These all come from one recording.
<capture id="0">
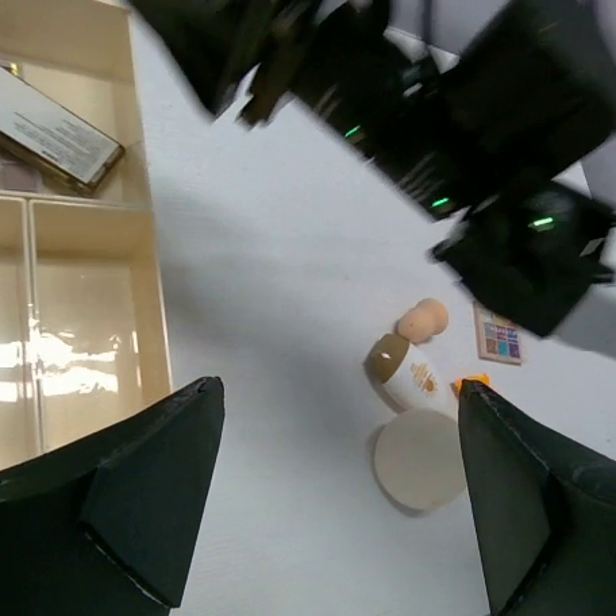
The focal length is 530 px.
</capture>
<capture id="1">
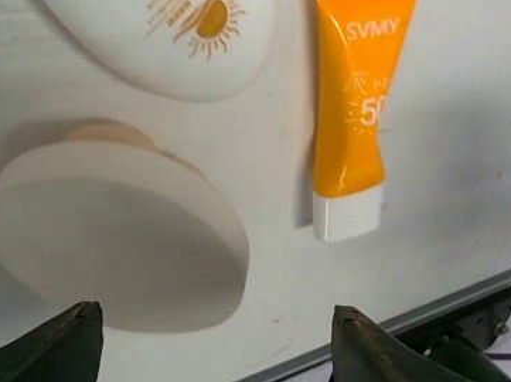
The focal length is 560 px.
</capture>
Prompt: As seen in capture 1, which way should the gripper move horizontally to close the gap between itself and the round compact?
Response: Left.

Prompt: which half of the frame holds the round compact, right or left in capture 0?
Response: Right.

